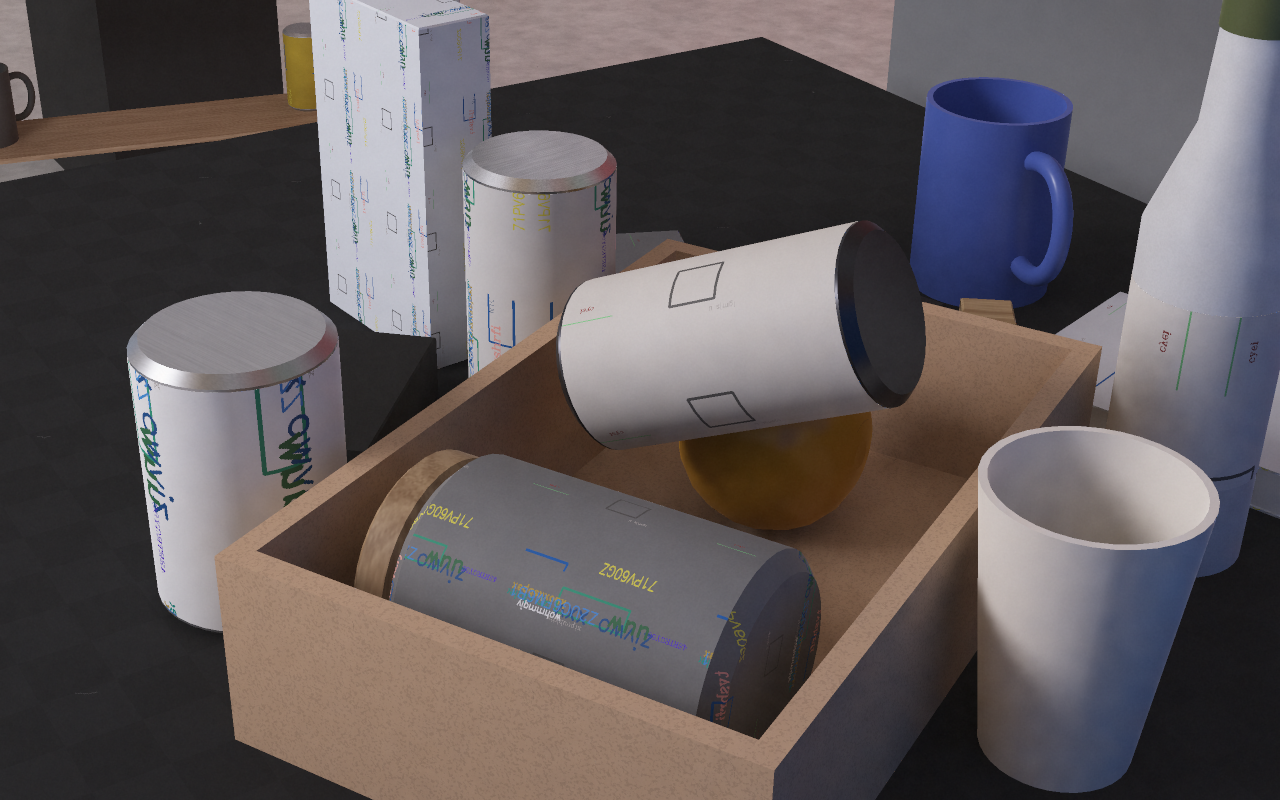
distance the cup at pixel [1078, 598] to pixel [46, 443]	46.0 centimetres
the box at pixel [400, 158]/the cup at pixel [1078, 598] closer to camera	the cup
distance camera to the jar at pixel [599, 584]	55.2 centimetres
